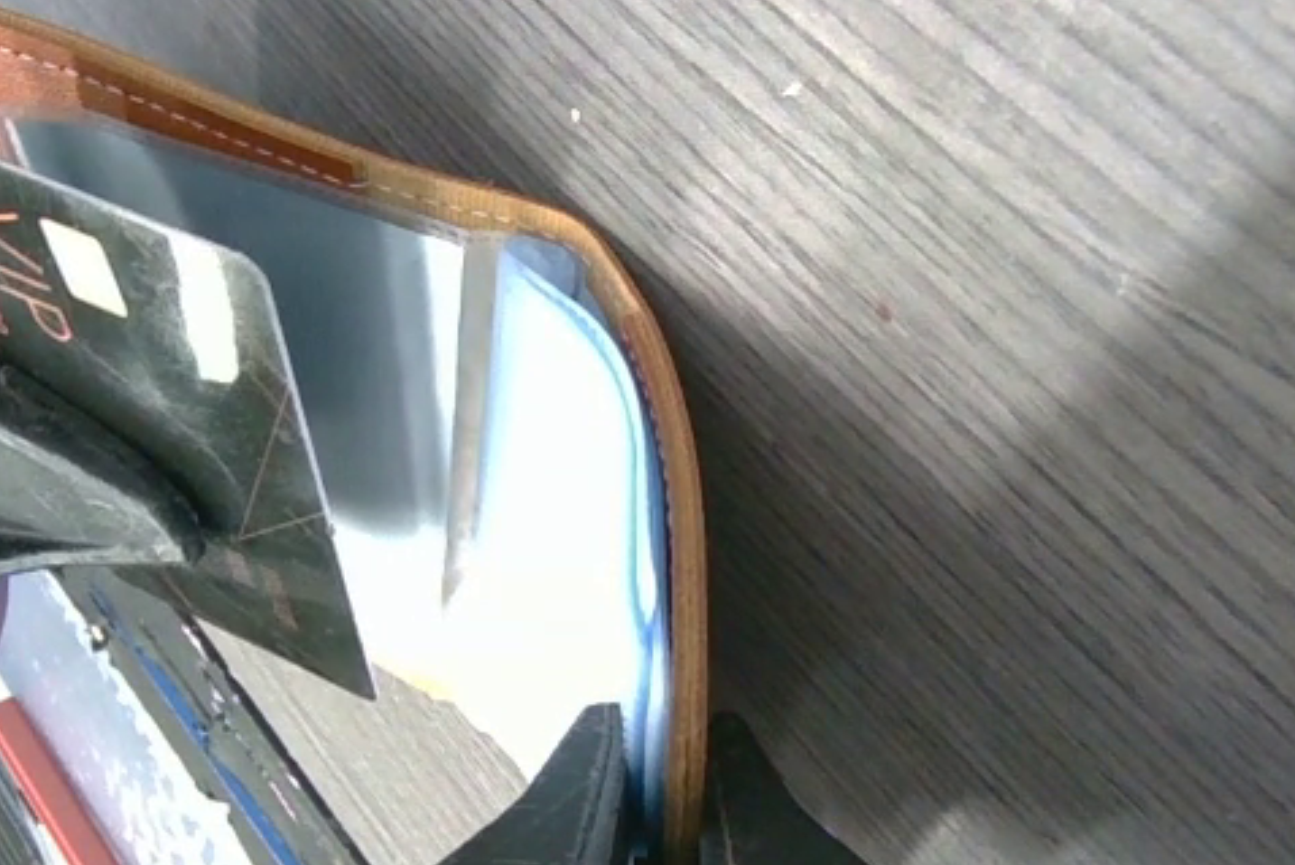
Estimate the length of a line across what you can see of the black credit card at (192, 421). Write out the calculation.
Physical size ≈ 8.0 cm
Edges: (46, 179), (354, 690)
Apparent size = √((354 - 46)² + (690 - 179)²) = 597 px
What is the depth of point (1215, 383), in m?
0.091
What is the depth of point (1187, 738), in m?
0.107
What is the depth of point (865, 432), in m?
0.120
